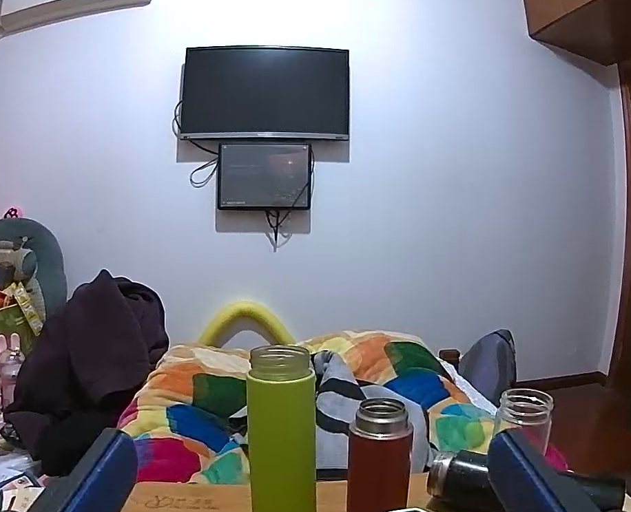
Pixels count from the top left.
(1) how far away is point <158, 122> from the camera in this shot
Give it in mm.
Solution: Looks like 1803 mm.
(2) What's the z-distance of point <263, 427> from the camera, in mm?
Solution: Its depth is about 344 mm.
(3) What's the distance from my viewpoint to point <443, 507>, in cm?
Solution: Depth: 38.2 cm.
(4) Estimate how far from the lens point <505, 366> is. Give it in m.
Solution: That's 1.824 m.
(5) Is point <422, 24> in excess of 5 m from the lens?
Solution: no
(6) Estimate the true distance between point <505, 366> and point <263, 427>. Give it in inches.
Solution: Around 70.8 in, point to point.
